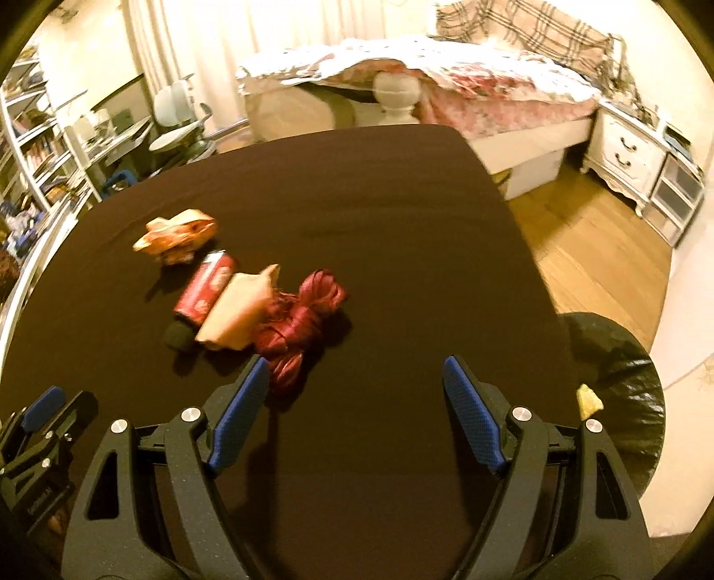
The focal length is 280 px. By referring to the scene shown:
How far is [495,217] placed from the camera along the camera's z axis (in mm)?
180

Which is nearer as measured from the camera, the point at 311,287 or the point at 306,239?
the point at 311,287

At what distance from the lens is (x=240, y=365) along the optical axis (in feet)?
0.446

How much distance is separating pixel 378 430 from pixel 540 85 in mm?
1109

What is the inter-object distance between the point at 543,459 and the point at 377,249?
14.7cm

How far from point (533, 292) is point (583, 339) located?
8.28 inches

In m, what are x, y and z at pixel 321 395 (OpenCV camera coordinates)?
(-0.017, 0.050, 0.122)

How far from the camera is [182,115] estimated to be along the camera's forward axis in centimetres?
157.9

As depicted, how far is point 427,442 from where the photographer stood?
10.3cm

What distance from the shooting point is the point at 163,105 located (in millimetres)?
1439

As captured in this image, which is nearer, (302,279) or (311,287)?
(311,287)

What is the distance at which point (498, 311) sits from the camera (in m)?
0.136

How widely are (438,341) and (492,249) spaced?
3.01 inches

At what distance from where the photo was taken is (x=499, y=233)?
17.0 cm

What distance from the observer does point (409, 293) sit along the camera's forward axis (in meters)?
0.150

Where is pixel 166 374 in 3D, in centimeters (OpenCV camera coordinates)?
(-12.0, 5.4, 13.6)

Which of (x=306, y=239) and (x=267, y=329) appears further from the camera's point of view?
(x=306, y=239)
